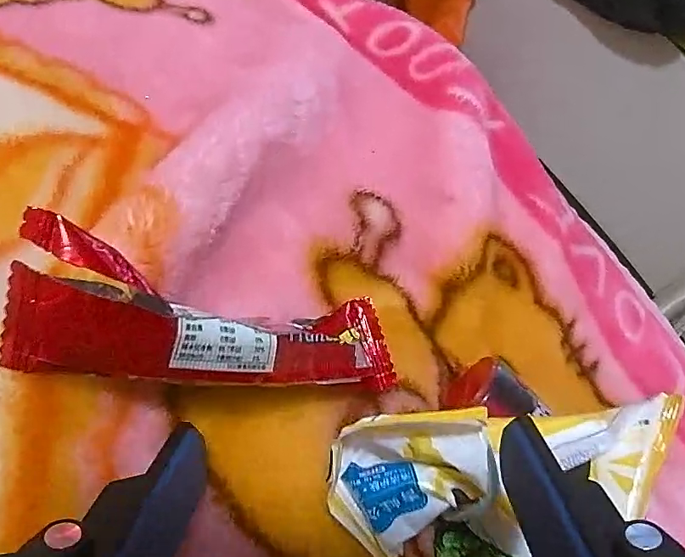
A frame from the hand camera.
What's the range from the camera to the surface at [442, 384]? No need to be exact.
183 mm
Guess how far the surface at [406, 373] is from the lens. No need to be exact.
175 mm
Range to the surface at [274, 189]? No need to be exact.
191 mm
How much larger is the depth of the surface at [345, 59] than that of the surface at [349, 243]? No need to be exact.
86 mm
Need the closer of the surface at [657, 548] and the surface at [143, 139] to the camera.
the surface at [657, 548]
